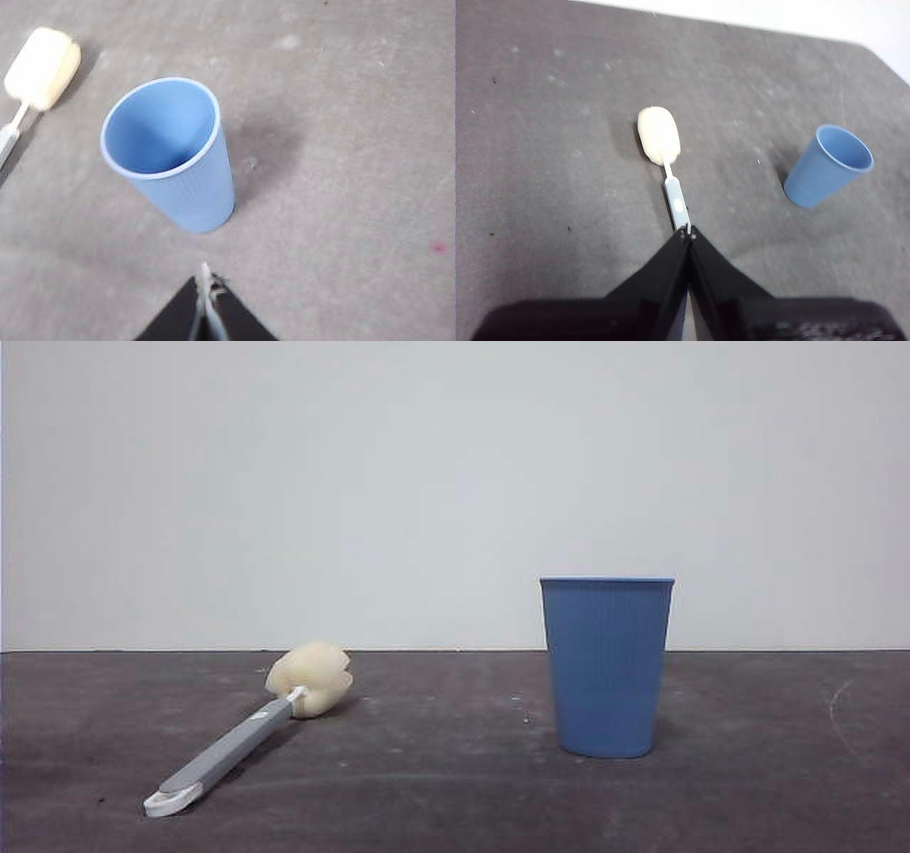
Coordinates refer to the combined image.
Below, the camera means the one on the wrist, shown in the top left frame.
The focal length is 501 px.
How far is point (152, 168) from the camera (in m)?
0.379
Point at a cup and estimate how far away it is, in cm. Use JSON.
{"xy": [171, 150], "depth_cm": 38.7}
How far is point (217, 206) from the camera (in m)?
0.372
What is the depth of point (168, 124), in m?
0.369
